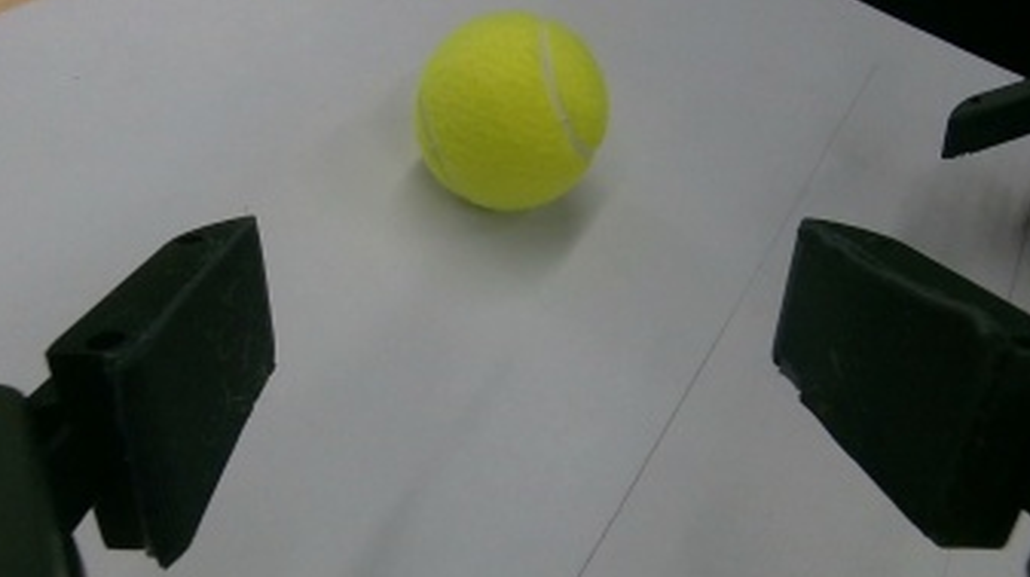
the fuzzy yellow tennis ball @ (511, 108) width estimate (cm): 6.2
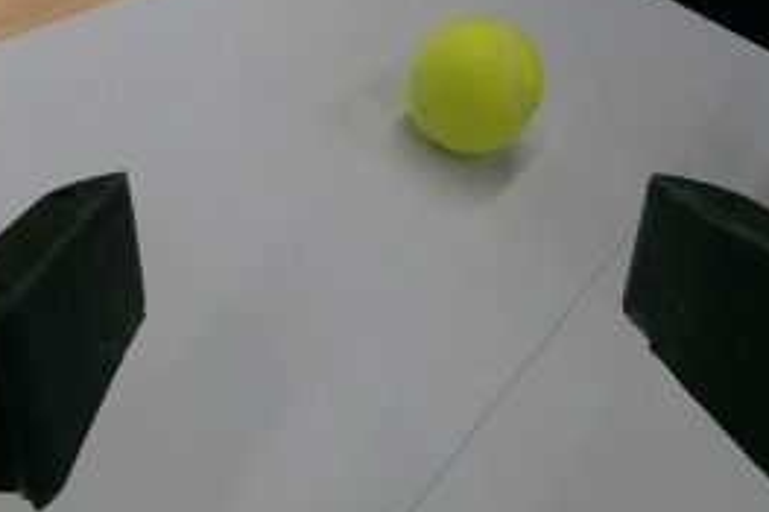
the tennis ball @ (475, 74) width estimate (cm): 6.0
